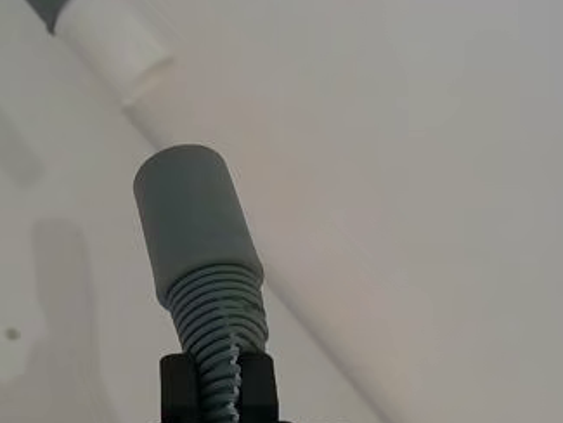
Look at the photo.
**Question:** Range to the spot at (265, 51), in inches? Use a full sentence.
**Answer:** The spot at (265, 51) sits 15.2 inches from the camera.

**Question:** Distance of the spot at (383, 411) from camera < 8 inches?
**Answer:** No

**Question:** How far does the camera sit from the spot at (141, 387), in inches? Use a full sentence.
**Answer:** The spot at (141, 387) has a depth from the camera of 10.7 inches.

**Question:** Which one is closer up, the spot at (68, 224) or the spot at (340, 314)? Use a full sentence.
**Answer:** Between the spot at (340, 314) and the spot at (68, 224), the nearer to the camera turns out to be the spot at (68, 224).

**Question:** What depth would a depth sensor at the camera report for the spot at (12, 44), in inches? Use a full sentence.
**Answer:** From the viewpoint of this photo, the spot at (12, 44) is 13.2 inches away.

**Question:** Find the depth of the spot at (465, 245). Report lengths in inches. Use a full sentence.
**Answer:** The spot at (465, 245) sits 14.2 inches from the camera.

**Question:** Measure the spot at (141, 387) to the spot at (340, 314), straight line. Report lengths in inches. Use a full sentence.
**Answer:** The distance of the spot at (141, 387) from the spot at (340, 314) is about 5.6 inches.

